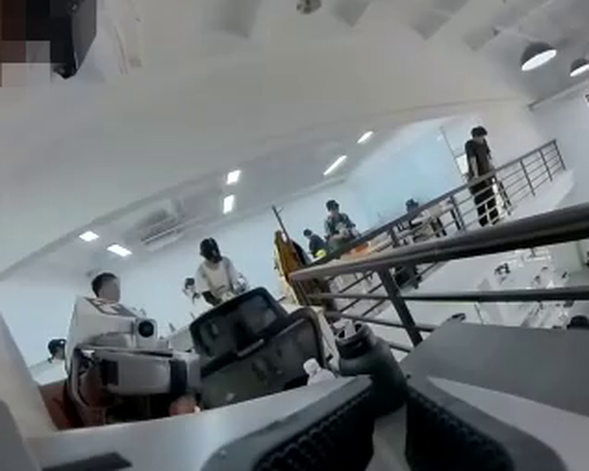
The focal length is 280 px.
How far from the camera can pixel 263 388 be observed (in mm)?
854

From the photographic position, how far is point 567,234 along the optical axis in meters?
0.418

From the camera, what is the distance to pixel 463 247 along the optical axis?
70.1cm

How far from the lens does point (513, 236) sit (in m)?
0.543

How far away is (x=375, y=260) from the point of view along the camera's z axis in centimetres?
115.5

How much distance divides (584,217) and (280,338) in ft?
2.801

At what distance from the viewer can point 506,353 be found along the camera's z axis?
0.482 m

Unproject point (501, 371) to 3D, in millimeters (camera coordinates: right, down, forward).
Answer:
(418, 296, 446)

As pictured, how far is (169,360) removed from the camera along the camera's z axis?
8.39 inches

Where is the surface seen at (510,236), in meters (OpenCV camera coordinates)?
(0.520, -0.002, 0.552)

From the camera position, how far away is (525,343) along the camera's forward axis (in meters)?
0.465

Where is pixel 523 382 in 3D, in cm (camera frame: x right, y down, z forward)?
(42.1, 29.3, 38.0)

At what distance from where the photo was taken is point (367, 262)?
3.979 ft

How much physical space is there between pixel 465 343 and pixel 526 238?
0.323 m
